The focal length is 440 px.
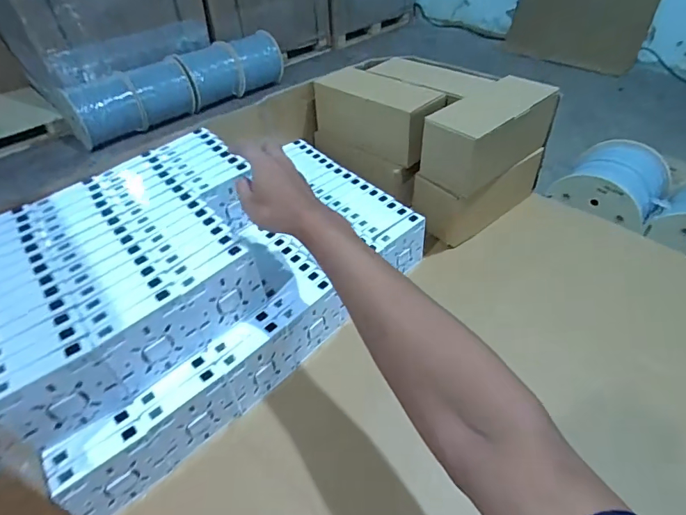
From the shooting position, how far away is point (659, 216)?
1.477 meters

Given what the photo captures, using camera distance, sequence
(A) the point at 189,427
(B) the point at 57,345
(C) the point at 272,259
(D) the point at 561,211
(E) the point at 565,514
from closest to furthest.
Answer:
1. (E) the point at 565,514
2. (B) the point at 57,345
3. (A) the point at 189,427
4. (C) the point at 272,259
5. (D) the point at 561,211

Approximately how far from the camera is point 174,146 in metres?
0.644

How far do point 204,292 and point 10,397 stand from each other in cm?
17.9

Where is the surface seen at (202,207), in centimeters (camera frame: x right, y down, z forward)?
(-17.3, -6.1, 53.5)

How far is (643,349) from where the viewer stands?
21.56 inches

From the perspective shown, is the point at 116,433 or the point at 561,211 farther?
the point at 561,211

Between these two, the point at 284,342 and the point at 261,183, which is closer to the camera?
the point at 261,183

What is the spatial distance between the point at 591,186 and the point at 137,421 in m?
1.652

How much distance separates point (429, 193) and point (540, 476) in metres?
0.511

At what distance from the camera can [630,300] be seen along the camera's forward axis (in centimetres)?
58.1

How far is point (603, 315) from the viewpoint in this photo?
0.592 meters

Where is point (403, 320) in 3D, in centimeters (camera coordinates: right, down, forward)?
(4.6, 4.8, 33.3)

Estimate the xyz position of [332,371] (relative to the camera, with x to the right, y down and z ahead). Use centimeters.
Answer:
(-1.3, 14.8, 56.6)

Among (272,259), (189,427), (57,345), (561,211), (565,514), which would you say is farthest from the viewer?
(561,211)

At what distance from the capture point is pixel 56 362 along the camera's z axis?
374 millimetres

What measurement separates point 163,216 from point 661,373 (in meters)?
0.630

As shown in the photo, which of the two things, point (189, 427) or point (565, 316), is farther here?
point (565, 316)

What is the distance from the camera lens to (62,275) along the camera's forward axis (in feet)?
1.490

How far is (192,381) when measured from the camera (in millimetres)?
459

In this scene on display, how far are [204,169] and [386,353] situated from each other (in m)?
0.391

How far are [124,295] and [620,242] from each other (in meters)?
0.641

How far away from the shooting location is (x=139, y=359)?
1.414ft
